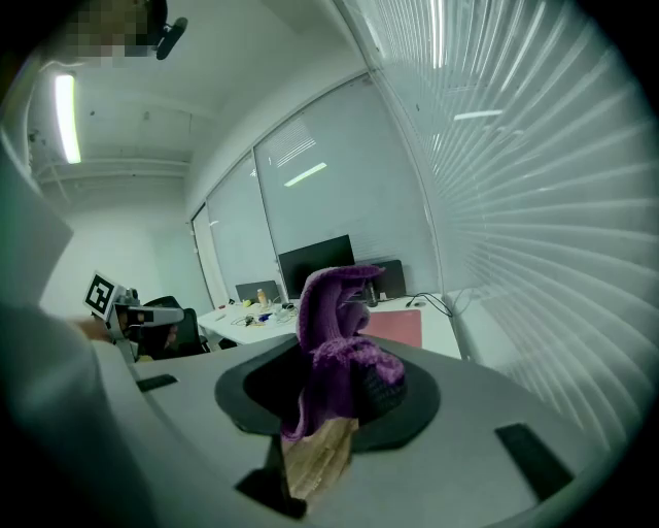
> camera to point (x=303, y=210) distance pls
~1212 mm
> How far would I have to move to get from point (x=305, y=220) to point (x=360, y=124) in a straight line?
~824 mm
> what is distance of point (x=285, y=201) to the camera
~1276 mm
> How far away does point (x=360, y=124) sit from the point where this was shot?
~862 mm
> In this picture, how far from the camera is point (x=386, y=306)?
~882 mm
